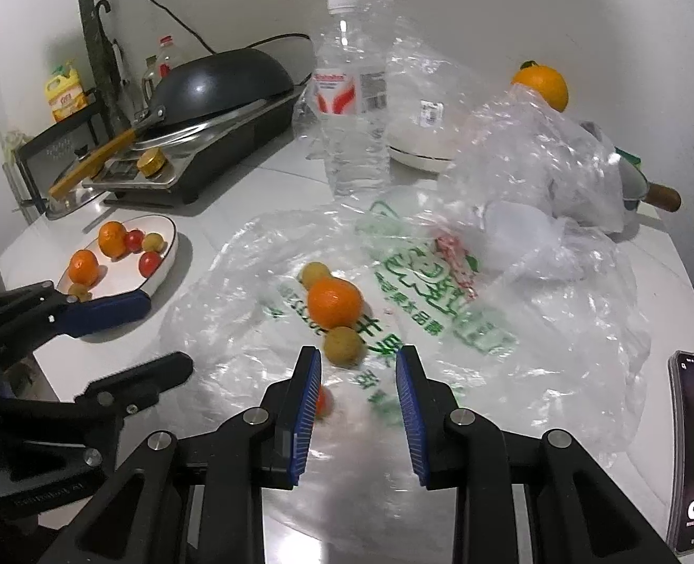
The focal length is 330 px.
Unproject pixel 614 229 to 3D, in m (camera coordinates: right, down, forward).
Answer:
(0.200, -0.037, 0.180)

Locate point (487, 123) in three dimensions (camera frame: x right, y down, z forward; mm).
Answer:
(109, -124, 216)

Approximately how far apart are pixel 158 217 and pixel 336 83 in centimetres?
25.5

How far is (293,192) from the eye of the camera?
397 millimetres

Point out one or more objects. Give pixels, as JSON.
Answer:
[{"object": "water bottle", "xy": [350, 99]}, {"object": "flattened clear plastic bag", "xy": [415, 294]}]

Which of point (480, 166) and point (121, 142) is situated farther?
point (121, 142)

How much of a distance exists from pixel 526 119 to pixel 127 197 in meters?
0.608

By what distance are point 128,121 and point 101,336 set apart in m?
1.018

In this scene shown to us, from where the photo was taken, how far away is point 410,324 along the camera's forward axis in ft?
0.762

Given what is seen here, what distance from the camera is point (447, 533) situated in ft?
0.408

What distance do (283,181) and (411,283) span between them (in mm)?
255

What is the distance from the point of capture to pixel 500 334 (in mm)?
209

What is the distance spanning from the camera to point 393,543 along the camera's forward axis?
4.98 inches

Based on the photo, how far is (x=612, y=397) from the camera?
140 millimetres

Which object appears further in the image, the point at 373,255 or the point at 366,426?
the point at 373,255

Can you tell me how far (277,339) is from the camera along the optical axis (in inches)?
9.27

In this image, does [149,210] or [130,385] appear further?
[149,210]

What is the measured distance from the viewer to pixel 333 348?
0.203 m
